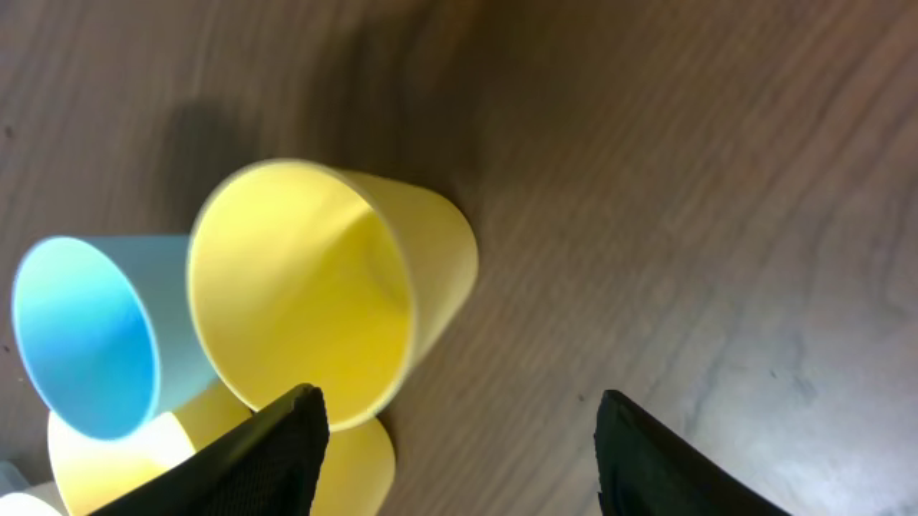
(1) Estimate how much forward motion is left before the fingertips come level with the blue cup near (119, 367). (in inches) Number only.
Solution: 3.1
(2) Give the lateral move that would center the gripper on the blue cup near (119, 367). (in inches) Number only. Use signs: + is right.
Solution: -5.4
(3) How distant is the yellow cup near (333, 252) from the gripper fingertips in inches? Number only.
Solution: 4.4
